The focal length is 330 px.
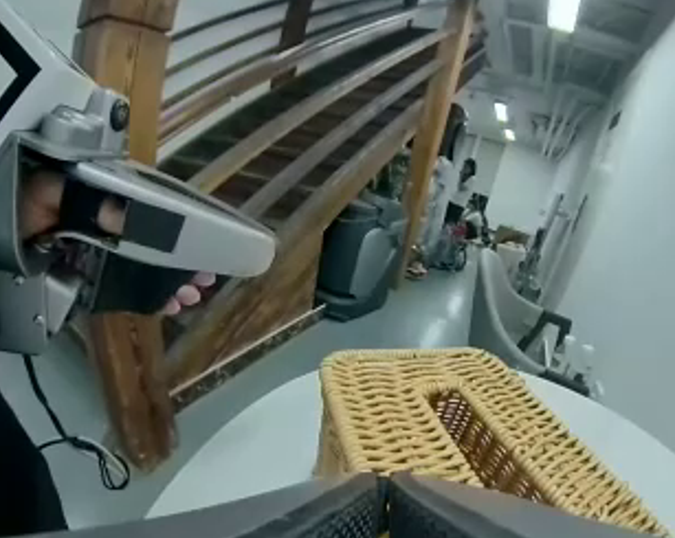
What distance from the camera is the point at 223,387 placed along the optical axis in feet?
4.455

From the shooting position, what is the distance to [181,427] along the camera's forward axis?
1.121 meters

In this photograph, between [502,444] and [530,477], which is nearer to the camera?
[530,477]

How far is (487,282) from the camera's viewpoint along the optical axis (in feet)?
2.544

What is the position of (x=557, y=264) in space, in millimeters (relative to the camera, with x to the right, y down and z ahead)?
(2132, -88, 2849)

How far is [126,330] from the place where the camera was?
0.764m

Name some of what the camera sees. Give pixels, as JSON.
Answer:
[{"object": "box", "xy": [445, 413]}]

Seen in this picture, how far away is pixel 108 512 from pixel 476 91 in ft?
16.551

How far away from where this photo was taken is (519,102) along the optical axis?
365.0 centimetres

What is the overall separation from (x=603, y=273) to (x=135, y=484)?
7.043 ft

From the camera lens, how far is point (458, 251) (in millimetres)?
3719

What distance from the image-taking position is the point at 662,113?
1.103 meters

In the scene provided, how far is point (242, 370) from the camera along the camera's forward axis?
4.869 ft

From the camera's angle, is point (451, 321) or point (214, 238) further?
point (451, 321)

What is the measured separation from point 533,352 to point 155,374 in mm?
1255

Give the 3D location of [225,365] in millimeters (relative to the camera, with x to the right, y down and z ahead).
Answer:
(-484, 401, 1367)

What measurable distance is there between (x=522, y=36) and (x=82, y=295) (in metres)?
3.833

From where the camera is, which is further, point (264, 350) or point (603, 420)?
point (264, 350)
